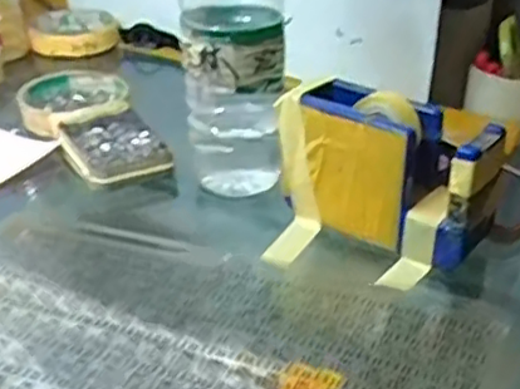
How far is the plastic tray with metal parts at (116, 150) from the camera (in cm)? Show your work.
Edges: (66, 161), (161, 138)
Physical size ≈ 7.1 cm
Apparent size = sqrt((161 - 66)^2 + (161 - 138)^2) = 98 px
Focal length ≈ 740 px
Distance from the camera = focal length * physical size / apparent size = 740 * 7.1 / 98 = 53.6 cm
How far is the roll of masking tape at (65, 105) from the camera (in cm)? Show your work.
Edges: (23, 125), (126, 82)
Physical size ≈ 8.9 cm
Apparent size = sqrt((126 - 23)^2 + (125 - 82)^2) = 112 px
Distance from the camera = focal length * physical size / apparent size = 740 * 8.9 / 112 = 58.8 cm
